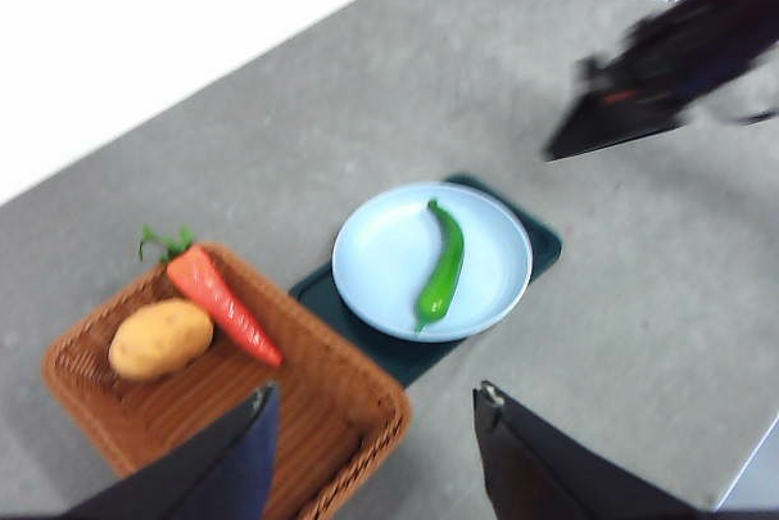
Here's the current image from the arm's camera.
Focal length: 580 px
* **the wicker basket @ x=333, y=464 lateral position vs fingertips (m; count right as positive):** -0.007
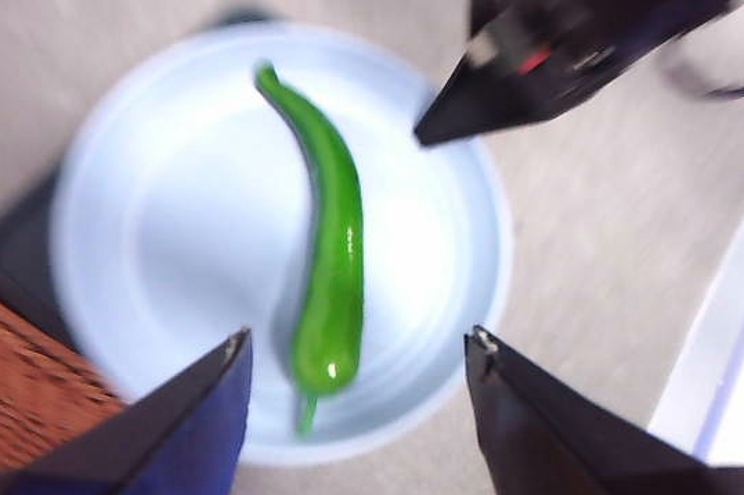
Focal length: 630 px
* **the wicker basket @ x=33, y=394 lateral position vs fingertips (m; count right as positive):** -0.171
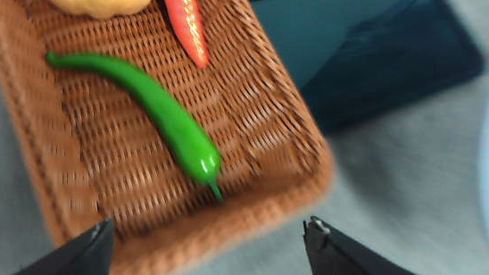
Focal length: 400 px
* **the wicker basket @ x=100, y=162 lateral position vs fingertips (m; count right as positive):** -0.083
